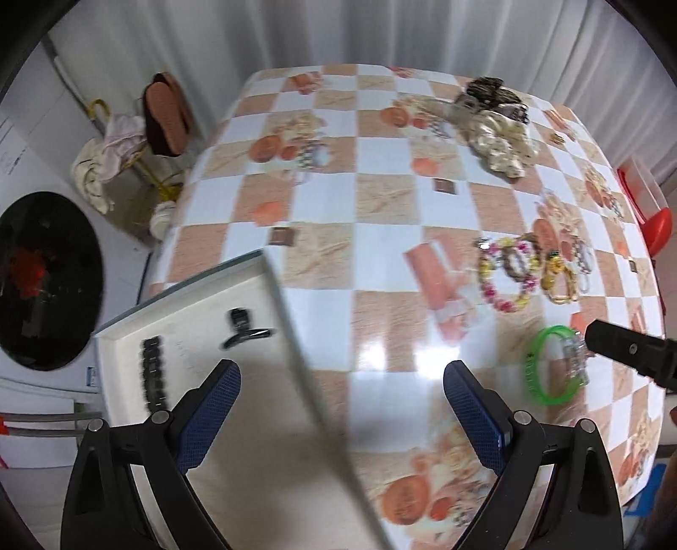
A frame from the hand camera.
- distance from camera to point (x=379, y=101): 12.2in
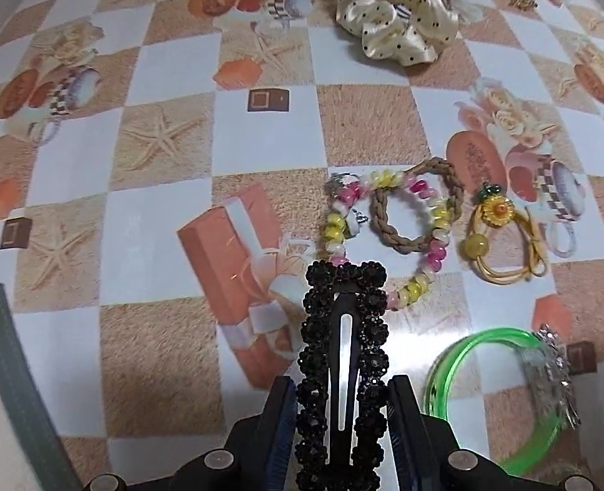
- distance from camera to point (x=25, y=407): 5.6in
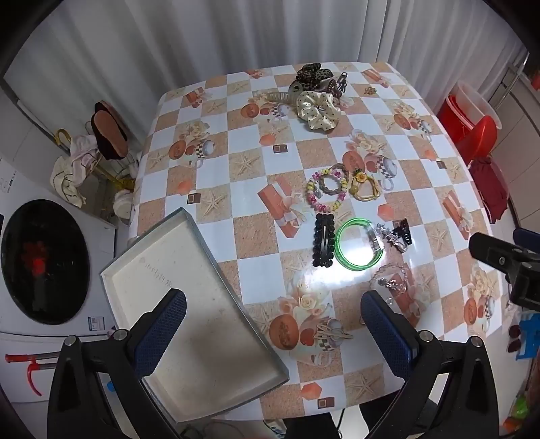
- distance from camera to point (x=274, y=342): 10.4in
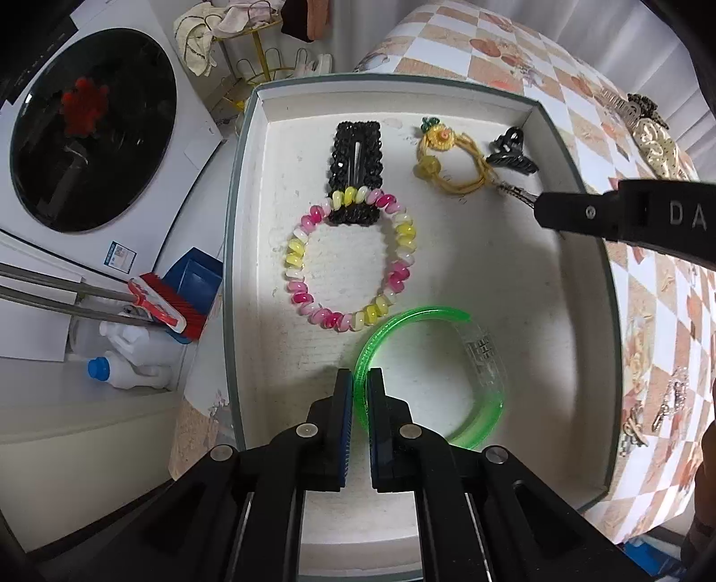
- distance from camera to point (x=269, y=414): 5.1in
